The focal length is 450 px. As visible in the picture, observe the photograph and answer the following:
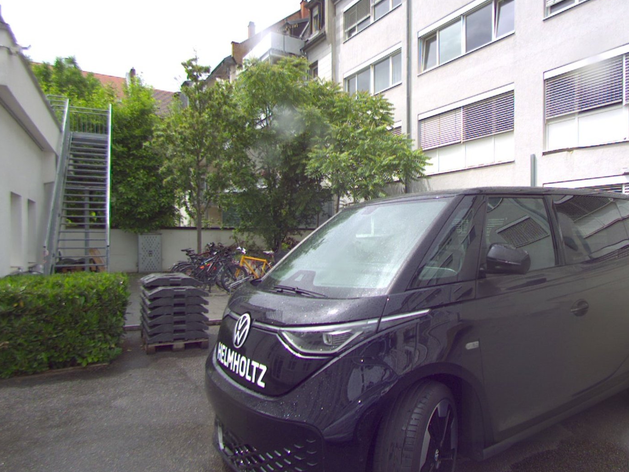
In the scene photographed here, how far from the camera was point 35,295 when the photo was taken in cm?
537

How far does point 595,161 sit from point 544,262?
390 inches

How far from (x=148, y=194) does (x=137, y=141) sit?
2245mm

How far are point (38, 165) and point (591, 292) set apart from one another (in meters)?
12.3

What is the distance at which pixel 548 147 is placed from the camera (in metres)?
12.5

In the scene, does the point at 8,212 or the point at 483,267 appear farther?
the point at 8,212

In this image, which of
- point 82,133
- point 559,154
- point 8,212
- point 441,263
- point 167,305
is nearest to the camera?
point 441,263

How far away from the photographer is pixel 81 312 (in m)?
5.46

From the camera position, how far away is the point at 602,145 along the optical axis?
1100 cm

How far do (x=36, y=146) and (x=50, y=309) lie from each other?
24.5 ft

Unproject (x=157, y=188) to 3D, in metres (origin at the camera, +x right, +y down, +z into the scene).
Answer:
(-6.11, -1.81, 18.20)

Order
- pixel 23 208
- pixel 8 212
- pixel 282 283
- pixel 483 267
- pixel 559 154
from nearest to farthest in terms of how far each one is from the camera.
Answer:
pixel 483 267 < pixel 282 283 < pixel 8 212 < pixel 23 208 < pixel 559 154

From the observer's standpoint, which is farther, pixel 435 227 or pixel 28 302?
pixel 28 302

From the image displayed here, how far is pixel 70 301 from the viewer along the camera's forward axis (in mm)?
5392

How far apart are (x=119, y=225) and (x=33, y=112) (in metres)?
8.99

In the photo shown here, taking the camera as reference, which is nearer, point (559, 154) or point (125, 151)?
point (559, 154)

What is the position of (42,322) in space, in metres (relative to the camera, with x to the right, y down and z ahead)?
(-3.02, 0.92, 5.24)

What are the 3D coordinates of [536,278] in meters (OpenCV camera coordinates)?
(1.42, 0.26, 2.78)

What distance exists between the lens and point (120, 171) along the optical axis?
58.2ft

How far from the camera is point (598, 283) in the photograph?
10.5 ft

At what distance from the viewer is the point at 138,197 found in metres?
17.4

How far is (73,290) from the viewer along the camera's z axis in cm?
545

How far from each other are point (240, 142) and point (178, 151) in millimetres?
2101
